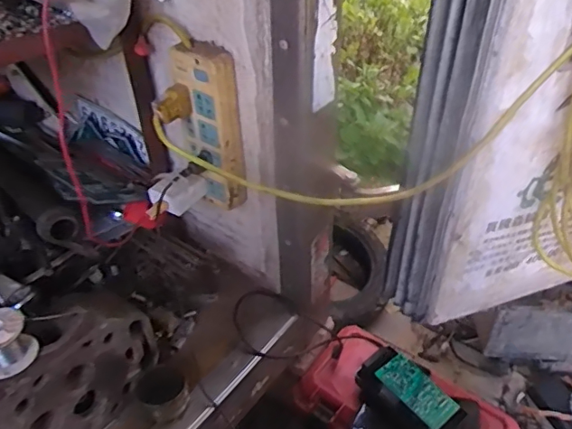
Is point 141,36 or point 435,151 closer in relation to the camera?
point 435,151

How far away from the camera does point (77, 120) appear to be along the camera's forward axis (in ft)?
3.120

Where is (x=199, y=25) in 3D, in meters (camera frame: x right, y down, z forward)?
(-0.102, -0.227, 0.625)

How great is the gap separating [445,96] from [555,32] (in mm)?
131

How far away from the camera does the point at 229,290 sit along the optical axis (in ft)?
2.888

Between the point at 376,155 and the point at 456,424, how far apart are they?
0.502 metres

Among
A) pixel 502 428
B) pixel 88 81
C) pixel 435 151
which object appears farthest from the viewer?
pixel 88 81

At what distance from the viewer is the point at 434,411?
771 mm

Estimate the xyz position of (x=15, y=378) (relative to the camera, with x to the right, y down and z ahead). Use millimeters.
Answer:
(-278, 171, 584)

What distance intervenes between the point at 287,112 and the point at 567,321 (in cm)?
75.4

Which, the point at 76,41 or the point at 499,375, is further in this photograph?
the point at 499,375

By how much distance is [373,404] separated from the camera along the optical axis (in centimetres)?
82.2

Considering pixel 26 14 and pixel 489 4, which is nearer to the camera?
pixel 489 4

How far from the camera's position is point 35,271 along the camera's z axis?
0.780 meters

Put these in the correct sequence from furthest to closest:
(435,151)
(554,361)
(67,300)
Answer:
(554,361), (67,300), (435,151)

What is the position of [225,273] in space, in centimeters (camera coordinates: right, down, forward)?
(-9.8, 9.8, 88.5)

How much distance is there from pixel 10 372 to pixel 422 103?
1.775 feet

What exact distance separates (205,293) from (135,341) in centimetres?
18.2

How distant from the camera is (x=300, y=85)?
601 millimetres

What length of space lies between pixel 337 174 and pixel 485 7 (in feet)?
0.943

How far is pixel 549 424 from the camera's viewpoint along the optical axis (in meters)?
0.981

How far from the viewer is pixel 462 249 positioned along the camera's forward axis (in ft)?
2.204

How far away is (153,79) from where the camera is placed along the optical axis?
743 mm
